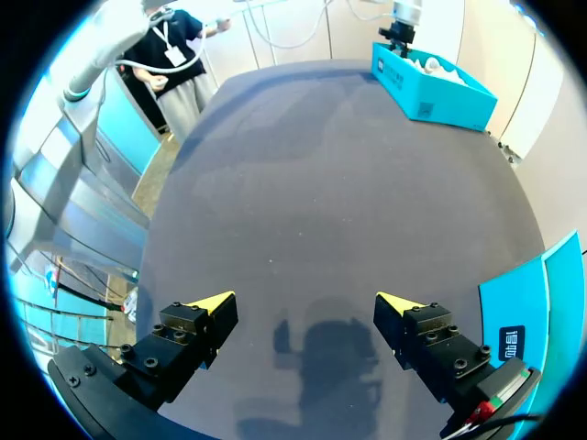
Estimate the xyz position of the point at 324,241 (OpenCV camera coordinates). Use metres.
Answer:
(0.026, 0.023, 0.280)

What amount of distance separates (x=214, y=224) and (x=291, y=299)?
0.625ft

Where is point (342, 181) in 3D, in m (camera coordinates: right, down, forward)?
(0.062, -0.077, 0.323)

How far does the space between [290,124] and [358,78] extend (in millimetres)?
372

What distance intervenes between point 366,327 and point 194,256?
0.969 feet

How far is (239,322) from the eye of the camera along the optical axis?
0.789 feet

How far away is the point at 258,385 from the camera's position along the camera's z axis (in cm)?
19.6

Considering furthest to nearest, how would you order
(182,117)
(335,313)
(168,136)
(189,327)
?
(168,136) → (182,117) → (335,313) → (189,327)

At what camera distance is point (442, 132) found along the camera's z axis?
1.187 feet

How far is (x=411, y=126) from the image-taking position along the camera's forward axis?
37.5 centimetres

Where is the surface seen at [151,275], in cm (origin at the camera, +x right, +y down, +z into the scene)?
(-31.2, 10.1, 28.8)

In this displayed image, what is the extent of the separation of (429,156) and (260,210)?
36.0 centimetres

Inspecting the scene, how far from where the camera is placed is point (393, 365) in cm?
18.9

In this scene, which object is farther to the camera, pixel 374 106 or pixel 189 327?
pixel 374 106

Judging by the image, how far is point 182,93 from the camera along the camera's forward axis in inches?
28.97

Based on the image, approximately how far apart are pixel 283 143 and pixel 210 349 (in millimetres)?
393

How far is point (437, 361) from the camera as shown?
41 mm

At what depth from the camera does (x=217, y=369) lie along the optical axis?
208mm

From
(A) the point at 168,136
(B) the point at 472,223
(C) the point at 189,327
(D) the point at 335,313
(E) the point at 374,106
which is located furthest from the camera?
(A) the point at 168,136

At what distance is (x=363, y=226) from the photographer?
0.28 m

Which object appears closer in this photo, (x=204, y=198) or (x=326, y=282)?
(x=326, y=282)

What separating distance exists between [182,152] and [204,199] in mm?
236

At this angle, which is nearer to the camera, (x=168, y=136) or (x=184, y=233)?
(x=184, y=233)
